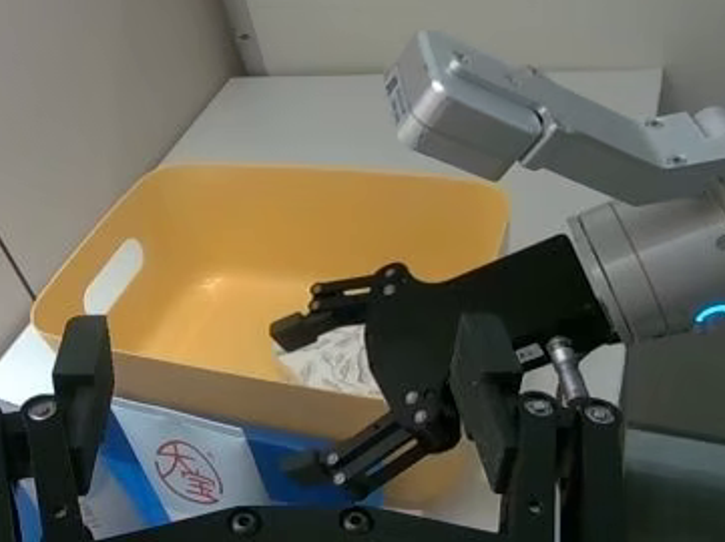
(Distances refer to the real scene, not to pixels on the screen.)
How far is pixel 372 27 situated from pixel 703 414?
70.8cm

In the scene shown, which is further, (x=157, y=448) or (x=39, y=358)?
(x=39, y=358)

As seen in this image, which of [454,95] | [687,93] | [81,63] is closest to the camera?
[454,95]

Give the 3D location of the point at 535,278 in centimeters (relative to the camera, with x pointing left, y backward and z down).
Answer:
(-6.7, -32.2, 0.3)

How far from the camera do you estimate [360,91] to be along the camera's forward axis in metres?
0.908

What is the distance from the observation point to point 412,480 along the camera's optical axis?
0.483 metres

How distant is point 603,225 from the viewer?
0.306 metres

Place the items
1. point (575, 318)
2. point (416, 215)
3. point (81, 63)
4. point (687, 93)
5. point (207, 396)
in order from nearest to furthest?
point (575, 318) < point (207, 396) < point (416, 215) < point (81, 63) < point (687, 93)

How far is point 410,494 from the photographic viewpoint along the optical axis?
0.498 m

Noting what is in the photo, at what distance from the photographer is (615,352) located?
22.93 inches

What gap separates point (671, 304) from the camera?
293 mm

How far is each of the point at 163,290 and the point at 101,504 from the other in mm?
279

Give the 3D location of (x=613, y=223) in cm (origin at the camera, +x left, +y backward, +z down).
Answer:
(-9.1, -30.5, -1.8)

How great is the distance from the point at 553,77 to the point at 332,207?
343mm

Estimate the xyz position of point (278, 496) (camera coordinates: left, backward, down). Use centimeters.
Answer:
(5.6, -51.4, 14.7)

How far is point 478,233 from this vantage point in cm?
58.0

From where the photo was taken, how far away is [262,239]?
26.05 inches

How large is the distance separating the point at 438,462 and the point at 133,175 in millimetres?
492

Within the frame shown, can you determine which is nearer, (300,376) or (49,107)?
(300,376)

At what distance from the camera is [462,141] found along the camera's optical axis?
0.246 meters

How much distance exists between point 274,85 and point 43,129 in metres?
0.359

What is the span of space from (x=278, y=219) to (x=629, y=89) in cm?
38.0

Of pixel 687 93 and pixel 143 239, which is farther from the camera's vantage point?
pixel 687 93
